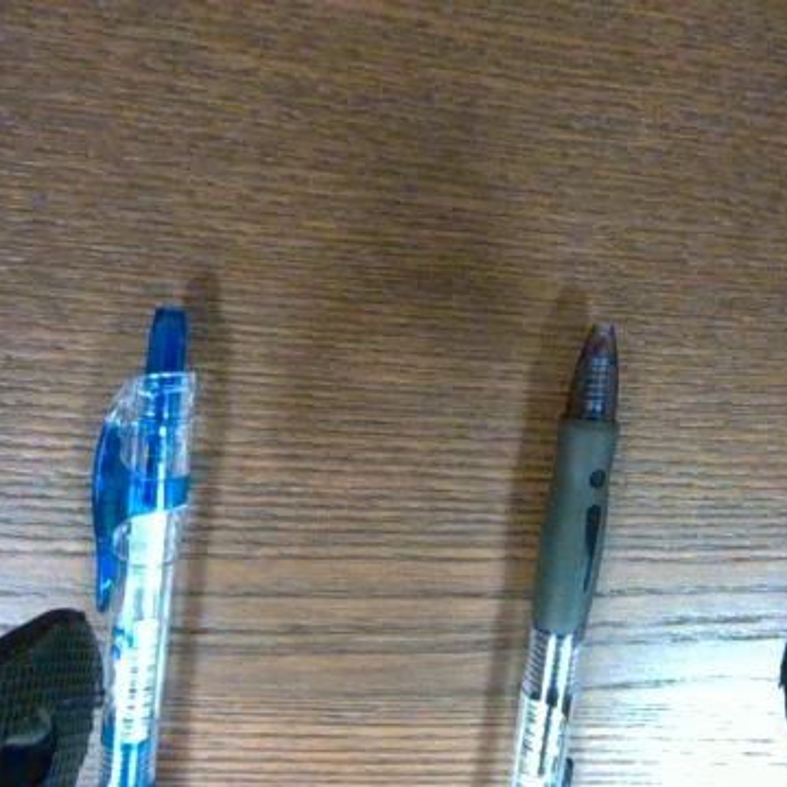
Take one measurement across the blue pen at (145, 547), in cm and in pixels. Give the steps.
Physical size ≈ 1.4 cm
Endpoints: (97, 544), (178, 549)
Size in the image = √((178 - 97)² + (549 - 544)²) = 81 px
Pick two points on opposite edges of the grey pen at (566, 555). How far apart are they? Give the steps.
Physical size ≈ 1.1 cm
Endpoints: (538, 552), (599, 560)
Size in the image = √((599 - 538)² + (560 - 552)²) = 62 px
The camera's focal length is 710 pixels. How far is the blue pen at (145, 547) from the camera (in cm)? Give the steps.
Depth = focal length · physical size / size in the image = 710 · 1.4 / 81 = 12.3 cm
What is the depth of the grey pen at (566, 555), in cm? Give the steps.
Depth = focal length · physical size / size in the image = 710 · 1.1 / 62 = 12.6 cm
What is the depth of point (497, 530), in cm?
13.6
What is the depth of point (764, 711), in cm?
15.0
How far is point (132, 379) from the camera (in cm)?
12.3
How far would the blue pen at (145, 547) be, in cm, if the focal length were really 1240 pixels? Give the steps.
Depth = focal length · physical size / size in the image = 1240 · 1.4 / 81 = 21.4 cm
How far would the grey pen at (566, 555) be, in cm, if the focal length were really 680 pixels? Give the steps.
Depth = focal length · physical size / size in the image = 680 · 1.1 / 62 = 12.1 cm
